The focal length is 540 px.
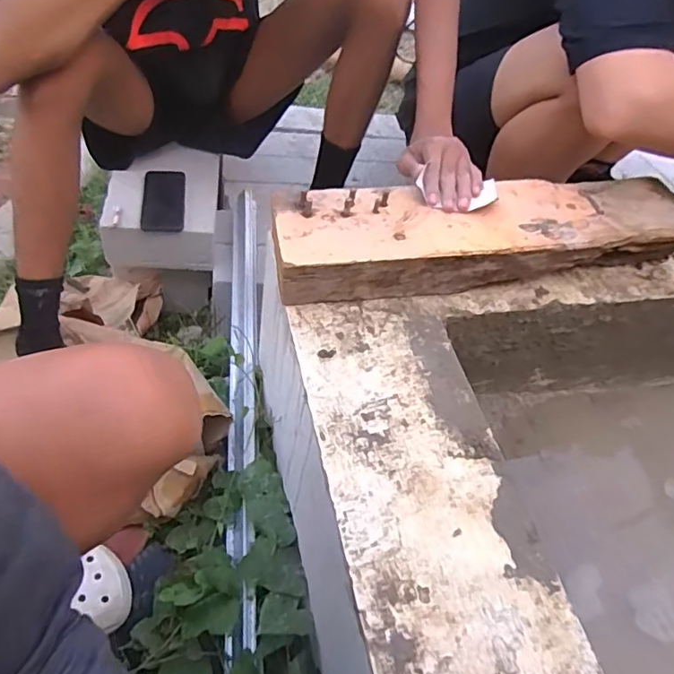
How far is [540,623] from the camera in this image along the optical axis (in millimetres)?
435

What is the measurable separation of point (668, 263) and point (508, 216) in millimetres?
237

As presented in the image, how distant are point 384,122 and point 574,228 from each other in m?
1.005

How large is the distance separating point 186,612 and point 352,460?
1.059 ft

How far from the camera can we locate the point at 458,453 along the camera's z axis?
1.667ft

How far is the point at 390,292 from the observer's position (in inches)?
23.88

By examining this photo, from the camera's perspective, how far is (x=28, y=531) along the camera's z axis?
0.954ft

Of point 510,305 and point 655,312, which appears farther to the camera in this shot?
point 655,312

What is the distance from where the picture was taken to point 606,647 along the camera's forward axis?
0.641m

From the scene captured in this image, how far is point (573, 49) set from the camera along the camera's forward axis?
2.228 feet

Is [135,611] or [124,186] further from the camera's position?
[124,186]

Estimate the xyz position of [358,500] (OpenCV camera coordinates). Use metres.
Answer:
(0.015, 0.134, 0.465)

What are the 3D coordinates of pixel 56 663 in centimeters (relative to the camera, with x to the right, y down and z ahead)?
(-16.7, 19.3, 31.3)

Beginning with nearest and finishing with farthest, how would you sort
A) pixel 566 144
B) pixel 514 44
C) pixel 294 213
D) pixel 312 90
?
pixel 294 213 → pixel 566 144 → pixel 514 44 → pixel 312 90

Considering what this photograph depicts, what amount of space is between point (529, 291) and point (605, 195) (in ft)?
0.511

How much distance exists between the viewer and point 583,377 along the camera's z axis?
842mm

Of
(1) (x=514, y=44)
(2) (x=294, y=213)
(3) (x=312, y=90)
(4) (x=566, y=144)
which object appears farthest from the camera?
(3) (x=312, y=90)

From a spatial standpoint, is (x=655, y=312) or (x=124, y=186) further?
(x=124, y=186)

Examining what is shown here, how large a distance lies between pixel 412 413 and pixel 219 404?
0.305 m

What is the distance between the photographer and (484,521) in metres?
0.475

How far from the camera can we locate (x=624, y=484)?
778mm

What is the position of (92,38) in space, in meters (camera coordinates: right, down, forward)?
(-0.307, -0.377, 0.626)

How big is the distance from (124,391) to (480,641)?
0.310 meters
